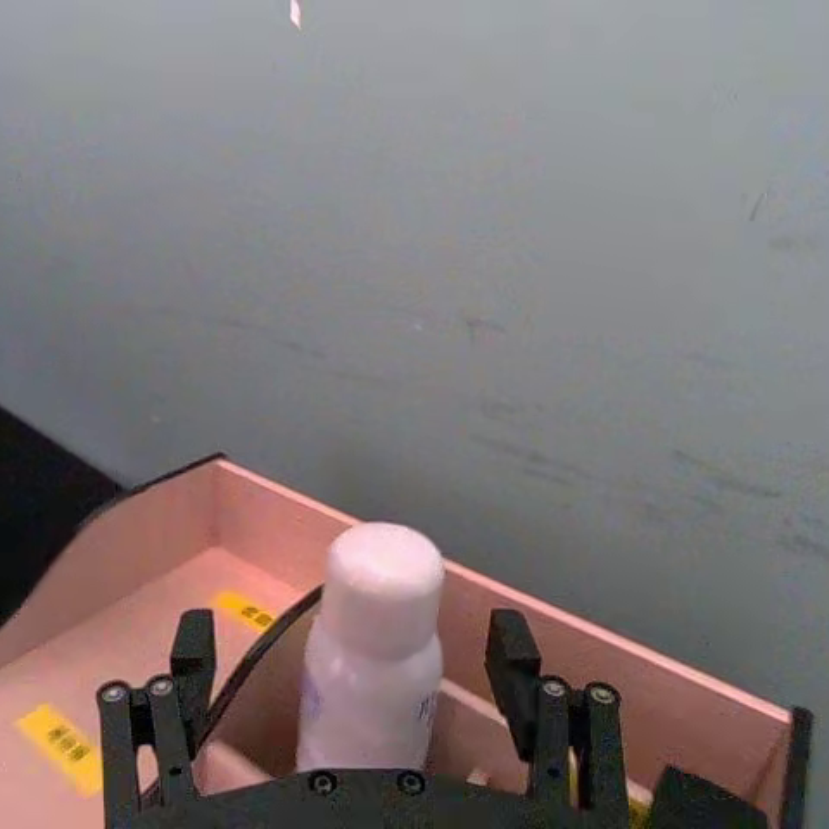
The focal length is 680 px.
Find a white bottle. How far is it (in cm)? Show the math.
Position in the image: (370, 638)
Endpoints: (306, 643), (442, 656)
Size in the image = √((442 − 306)² + (656 − 643)²) = 137 px
Real size ≈ 4.2 cm
Distance from the camera = focal length × real size ÷ size in the image = 680 × 4.2 ÷ 137 = 20.8 cm
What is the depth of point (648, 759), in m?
0.254
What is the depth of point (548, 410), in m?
0.323
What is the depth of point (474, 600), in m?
0.284
